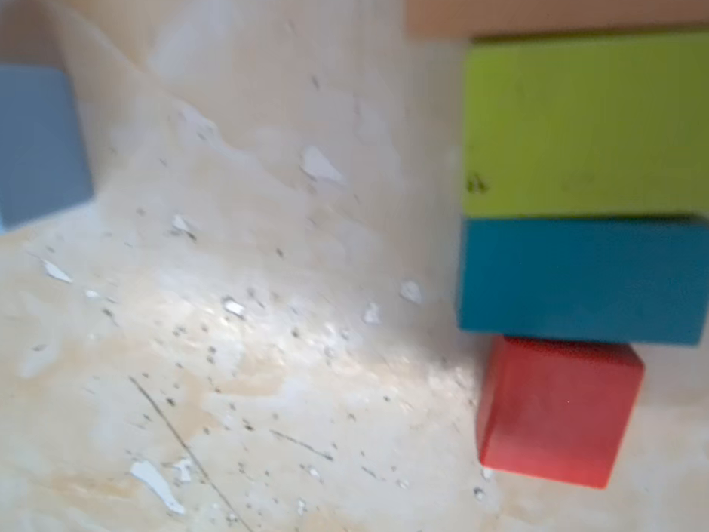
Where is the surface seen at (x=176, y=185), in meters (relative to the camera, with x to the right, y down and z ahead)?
(-0.044, -0.018, 0.127)

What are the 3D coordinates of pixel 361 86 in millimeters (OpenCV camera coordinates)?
(2, -37, 114)

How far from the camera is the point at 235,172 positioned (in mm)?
124

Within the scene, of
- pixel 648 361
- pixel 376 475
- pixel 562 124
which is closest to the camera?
pixel 562 124

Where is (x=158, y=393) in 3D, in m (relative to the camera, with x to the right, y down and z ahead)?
(-0.056, 0.034, 0.145)

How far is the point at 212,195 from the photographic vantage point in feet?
0.415

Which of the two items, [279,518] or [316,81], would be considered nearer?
[316,81]

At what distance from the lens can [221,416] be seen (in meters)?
0.144

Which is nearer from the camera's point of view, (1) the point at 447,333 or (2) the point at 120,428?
(1) the point at 447,333

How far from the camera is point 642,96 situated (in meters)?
0.093

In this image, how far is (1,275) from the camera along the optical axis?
14.2cm

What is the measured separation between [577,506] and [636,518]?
0.053 feet

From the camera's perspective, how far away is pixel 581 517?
13.6 centimetres

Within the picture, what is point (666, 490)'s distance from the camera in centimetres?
13.0

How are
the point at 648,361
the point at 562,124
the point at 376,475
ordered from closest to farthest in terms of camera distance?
1. the point at 562,124
2. the point at 648,361
3. the point at 376,475

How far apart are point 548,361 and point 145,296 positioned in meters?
0.103

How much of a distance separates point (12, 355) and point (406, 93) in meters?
0.131

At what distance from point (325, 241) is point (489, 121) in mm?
47

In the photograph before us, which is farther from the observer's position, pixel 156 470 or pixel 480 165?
pixel 156 470

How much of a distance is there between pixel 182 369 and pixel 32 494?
74 millimetres

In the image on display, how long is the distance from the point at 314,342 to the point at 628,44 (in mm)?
91

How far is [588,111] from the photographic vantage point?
9.5 cm

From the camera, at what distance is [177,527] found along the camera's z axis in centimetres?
15.8
